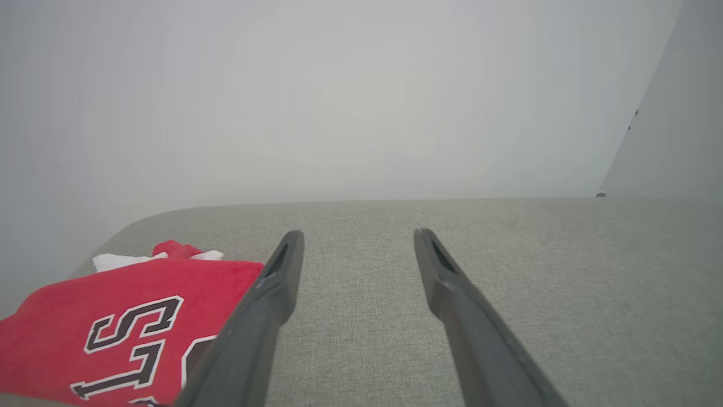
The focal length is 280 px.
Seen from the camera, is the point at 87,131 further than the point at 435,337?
Yes

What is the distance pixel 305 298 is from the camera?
0.27 meters

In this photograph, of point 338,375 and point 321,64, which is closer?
point 338,375

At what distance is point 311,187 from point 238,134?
17.5 centimetres

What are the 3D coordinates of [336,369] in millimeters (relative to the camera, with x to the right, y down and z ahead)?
(-18, 135, 215)

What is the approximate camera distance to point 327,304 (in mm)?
268

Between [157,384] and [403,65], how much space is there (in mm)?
522

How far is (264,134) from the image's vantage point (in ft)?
1.75

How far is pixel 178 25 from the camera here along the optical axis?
432mm

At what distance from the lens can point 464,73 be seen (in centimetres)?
51.3

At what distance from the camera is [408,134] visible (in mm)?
558

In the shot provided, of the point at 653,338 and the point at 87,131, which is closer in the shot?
the point at 653,338

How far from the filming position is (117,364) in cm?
18.4

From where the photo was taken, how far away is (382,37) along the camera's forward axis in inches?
18.50

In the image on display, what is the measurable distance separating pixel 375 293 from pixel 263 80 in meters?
0.41

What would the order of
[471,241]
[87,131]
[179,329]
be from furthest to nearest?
[87,131], [471,241], [179,329]

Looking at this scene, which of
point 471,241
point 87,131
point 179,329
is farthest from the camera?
point 87,131

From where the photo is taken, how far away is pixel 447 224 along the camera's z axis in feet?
1.28

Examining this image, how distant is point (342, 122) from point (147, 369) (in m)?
0.45

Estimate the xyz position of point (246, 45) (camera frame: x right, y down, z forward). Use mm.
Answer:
(-186, -247, 455)

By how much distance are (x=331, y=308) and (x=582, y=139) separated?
67.0 cm

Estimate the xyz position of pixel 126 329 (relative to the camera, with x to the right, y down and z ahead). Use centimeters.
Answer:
(-16.9, 9.7, 19.5)

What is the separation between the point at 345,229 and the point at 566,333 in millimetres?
258
